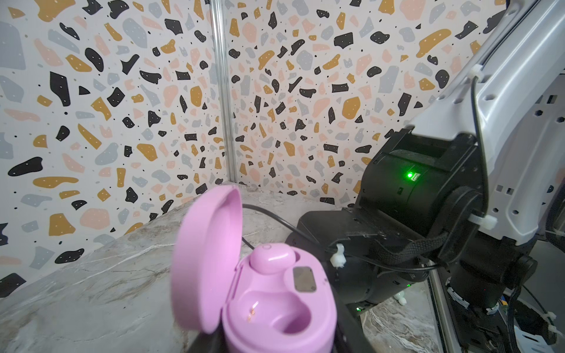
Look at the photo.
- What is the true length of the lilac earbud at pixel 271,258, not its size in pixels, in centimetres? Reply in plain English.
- End to end, the lilac earbud at pixel 271,258 spans about 2.1 cm.
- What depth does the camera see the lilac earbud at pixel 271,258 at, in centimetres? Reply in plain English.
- The lilac earbud at pixel 271,258 is at a depth of 8.7 cm.
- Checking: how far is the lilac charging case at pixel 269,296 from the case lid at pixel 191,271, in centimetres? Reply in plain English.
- Measured in 3D, the distance from the lilac charging case at pixel 269,296 to the case lid at pixel 191,271 is 3.3 cm.
